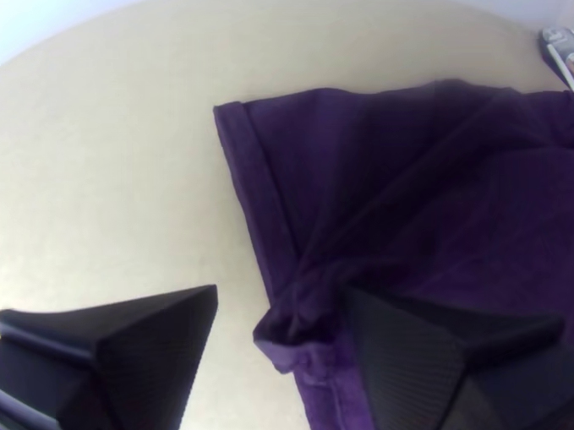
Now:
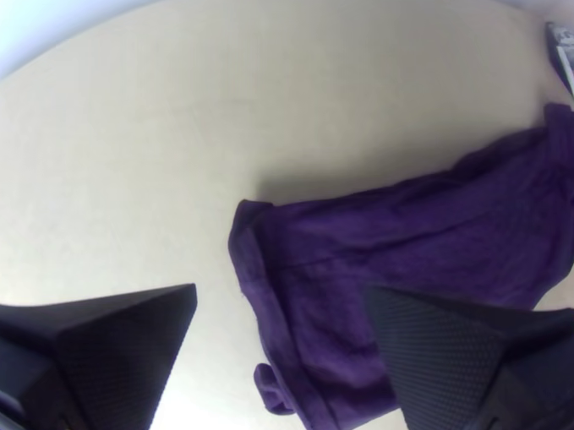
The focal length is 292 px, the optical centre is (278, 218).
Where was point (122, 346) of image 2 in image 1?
on the gripper
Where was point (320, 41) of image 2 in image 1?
[315, 10]
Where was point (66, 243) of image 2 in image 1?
[64, 128]
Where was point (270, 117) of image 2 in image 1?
[266, 45]
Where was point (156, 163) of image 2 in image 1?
[163, 70]
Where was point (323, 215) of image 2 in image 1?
moved
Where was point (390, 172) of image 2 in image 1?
[379, 87]
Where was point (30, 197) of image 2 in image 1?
[47, 100]
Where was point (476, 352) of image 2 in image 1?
on the gripper
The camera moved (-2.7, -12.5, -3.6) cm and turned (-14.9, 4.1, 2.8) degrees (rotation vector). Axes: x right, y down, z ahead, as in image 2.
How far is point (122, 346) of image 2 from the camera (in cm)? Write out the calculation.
In image 1: it moves with the camera, so can't triangulate
Estimated depth: about 6.0 cm
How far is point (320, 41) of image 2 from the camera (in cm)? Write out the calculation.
In image 1: (315, 10)
Lens distortion: too large to triangulate
Estimated depth: about 22.7 cm
